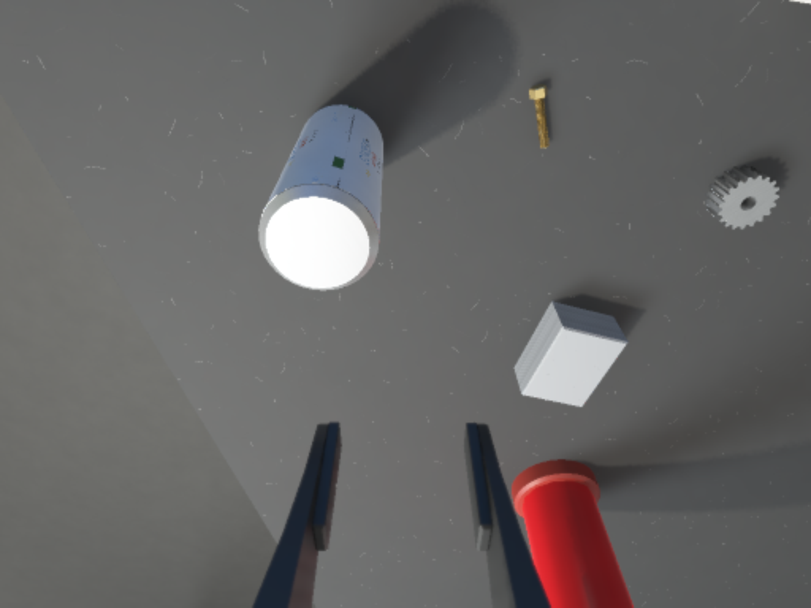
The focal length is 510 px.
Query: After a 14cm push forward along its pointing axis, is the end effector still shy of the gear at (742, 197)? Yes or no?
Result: Yes
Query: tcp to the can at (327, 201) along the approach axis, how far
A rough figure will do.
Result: 12cm
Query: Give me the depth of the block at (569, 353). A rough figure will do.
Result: 39cm
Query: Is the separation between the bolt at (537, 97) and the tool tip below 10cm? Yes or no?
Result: No
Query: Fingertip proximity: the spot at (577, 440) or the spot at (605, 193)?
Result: The spot at (605, 193)
